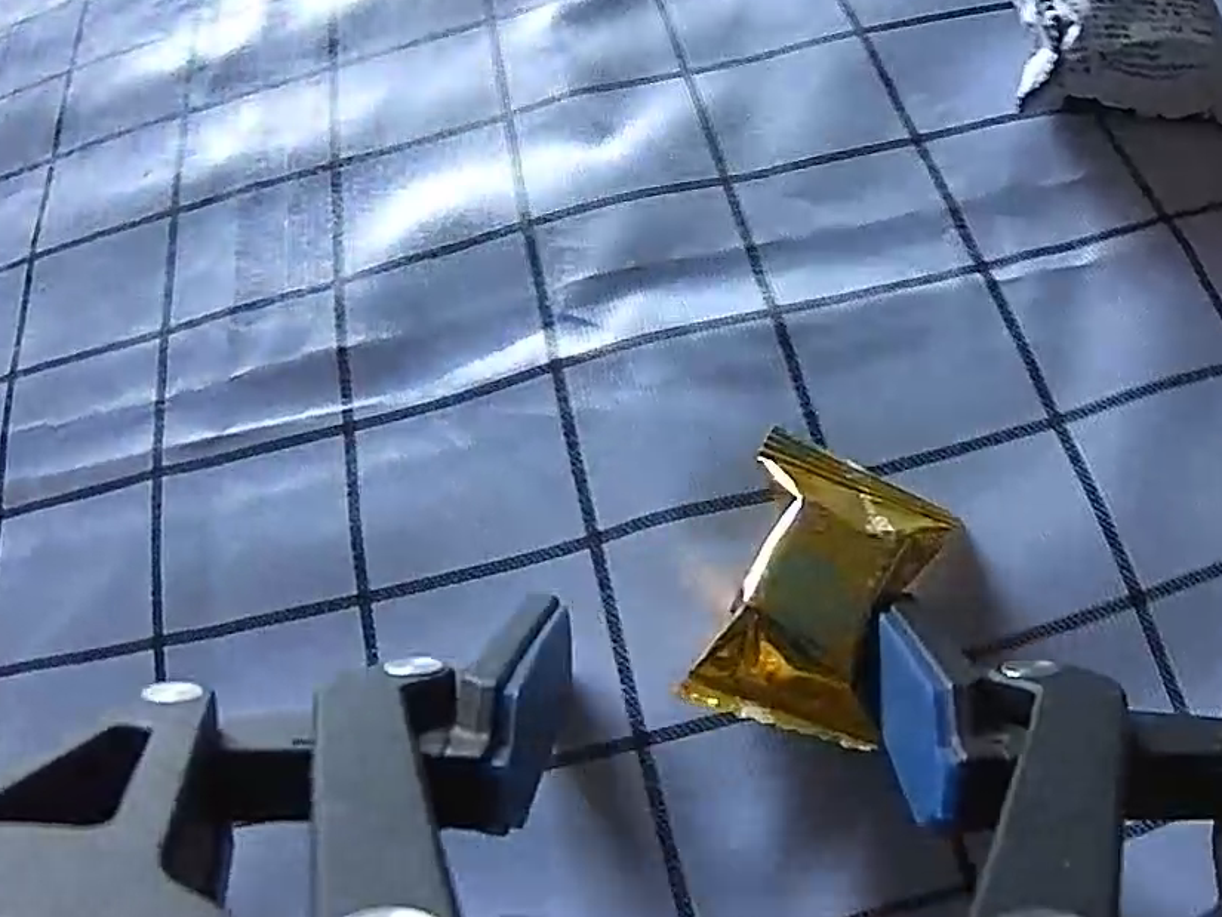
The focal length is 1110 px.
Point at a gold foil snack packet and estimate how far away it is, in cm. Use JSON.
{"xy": [819, 591], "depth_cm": 14.0}
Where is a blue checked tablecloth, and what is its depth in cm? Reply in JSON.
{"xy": [338, 211], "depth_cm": 22.9}
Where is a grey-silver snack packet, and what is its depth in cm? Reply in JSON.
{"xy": [1123, 25], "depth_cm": 21.1}
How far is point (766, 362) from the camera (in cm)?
19.8
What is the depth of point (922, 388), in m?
0.193
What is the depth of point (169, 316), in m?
0.217
